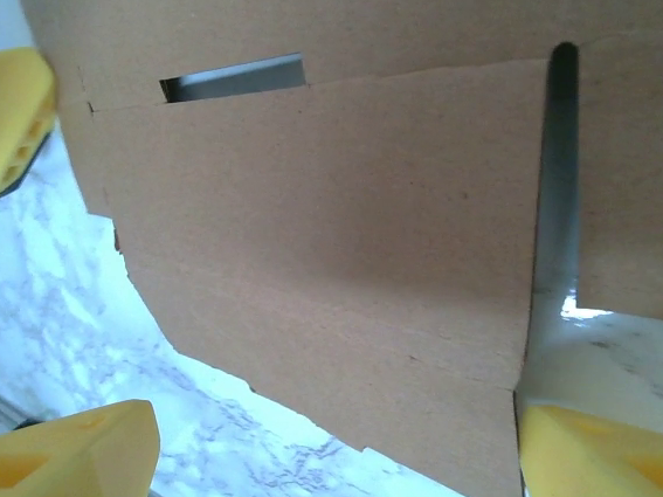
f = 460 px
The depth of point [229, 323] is 17.1 cm.
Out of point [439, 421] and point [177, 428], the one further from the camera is point [177, 428].
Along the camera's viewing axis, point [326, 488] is 17.1 cm out.
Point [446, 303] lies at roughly 10.7 cm from the camera.
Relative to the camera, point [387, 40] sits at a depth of 9.5 cm.
